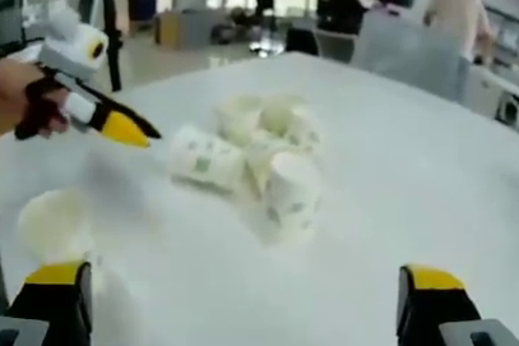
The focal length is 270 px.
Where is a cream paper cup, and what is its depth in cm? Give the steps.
Pixel: (302, 134)
Edges: (289, 125), (322, 134)
Span in the image = √((322 - 289)² + (134 - 125)²) = 34 px
Real span ≈ 4.6 cm
Distance = focal length · real span / span in the image = 270 · 4.6 / 34 = 36.5 cm
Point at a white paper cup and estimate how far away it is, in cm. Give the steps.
Pixel: (237, 115)
Edges: (217, 120), (259, 120)
Span in the image = 259 - 217 = 42 px
Real span ≈ 5.9 cm
Distance = focal length · real span / span in the image = 270 · 5.9 / 42 = 37.9 cm
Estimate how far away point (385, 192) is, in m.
0.344
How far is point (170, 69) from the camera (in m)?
3.726
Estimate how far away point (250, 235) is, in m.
0.279
